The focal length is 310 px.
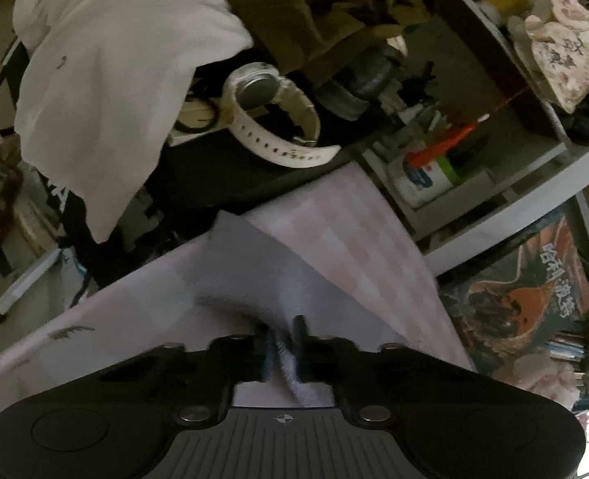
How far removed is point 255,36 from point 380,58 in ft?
0.39

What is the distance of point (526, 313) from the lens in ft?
1.13

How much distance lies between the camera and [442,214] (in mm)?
444

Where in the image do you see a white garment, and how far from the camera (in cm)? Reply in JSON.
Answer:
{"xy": [113, 81], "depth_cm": 14.2}

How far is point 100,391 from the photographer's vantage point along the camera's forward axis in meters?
0.06

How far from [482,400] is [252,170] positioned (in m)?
0.18

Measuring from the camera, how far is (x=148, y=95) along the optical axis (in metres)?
0.15

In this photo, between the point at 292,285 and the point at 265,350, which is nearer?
the point at 265,350

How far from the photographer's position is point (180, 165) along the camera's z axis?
0.17 metres

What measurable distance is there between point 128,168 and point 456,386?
0.598ft

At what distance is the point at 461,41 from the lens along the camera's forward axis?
485 millimetres

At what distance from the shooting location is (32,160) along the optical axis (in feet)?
0.53

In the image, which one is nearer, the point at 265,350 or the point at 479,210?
the point at 265,350

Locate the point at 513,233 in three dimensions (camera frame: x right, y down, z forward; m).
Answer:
(0.302, -0.011, 0.344)

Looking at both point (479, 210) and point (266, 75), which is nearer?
point (266, 75)

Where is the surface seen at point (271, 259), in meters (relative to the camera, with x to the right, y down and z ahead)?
(-0.013, 0.012, 0.175)

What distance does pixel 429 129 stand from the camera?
0.47 metres

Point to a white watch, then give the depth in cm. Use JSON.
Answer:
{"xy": [273, 114], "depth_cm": 22.1}

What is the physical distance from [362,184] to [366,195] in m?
0.02
